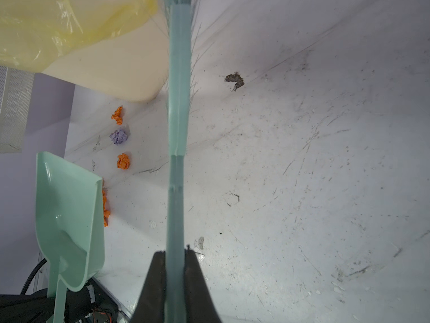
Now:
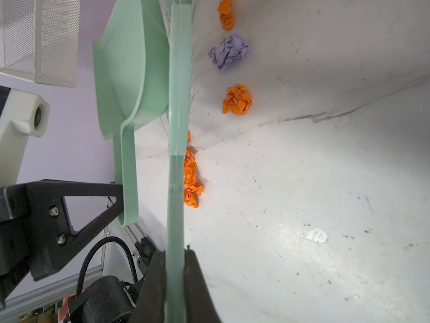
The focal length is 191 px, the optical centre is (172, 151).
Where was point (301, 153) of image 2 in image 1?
[147, 187]
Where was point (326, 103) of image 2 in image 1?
[152, 165]
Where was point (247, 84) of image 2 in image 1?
[128, 153]
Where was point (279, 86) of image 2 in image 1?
[138, 156]
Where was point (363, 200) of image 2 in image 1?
[163, 205]
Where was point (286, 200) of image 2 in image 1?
[143, 211]
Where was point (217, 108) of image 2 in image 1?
[115, 165]
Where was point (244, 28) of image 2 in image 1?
[126, 126]
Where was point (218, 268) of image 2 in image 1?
[118, 261]
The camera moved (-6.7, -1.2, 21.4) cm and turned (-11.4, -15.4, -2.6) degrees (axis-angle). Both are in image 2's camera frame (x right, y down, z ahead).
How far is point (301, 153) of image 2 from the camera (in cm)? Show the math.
Match in image 1: (147, 187)
Lens distortion: small
With the camera's turn undone = (147, 187) rotated by (11.4, 15.4, 2.6) degrees = (198, 148)
Shift in x = 198 − 301 = -103 px
Pixels from centre = 198 − 172 = 26 px
Depth = (focal length × move right − pixels from centre × move ahead) ÷ shift = (191 × (-6.7) − 26 × 21.4) ÷ (-103) = (-1279.7 − 556.4) ÷ (-103) = -1836.1 ÷ (-103) = 17.8 cm
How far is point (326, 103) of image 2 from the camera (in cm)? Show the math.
Match in image 1: (152, 165)
Lens distortion: small
With the camera's turn undone = (152, 165) rotated by (11.4, 15.4, 2.6) degrees = (204, 127)
Shift in x = 204 − 326 = -122 px
Pixels from centre = 204 − 172 = 32 px
Depth = (focal length × move right − pixels from centre × move ahead) ÷ shift = (191 × (-6.7) − 32 × 21.4) ÷ (-122) = (-1279.7 − 684.8) ÷ (-122) = -1964.5 ÷ (-122) = 16.1 cm
